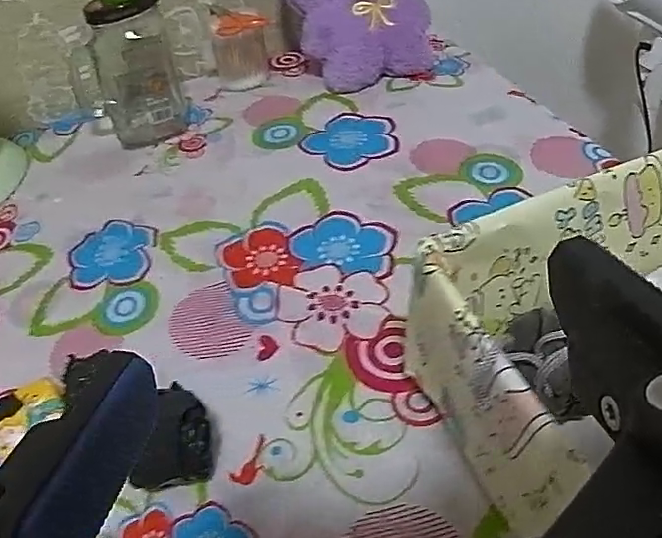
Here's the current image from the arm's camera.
the spot at pixel <504, 300> observed depth = 284 mm
larger camera distance the spot at pixel <559, 184> or the spot at pixel <533, 335> = The spot at pixel <559, 184>
distance camera to the spot at pixel <512, 26> = 769 mm
estimated depth of the spot at pixel <246, 418> = 321 mm
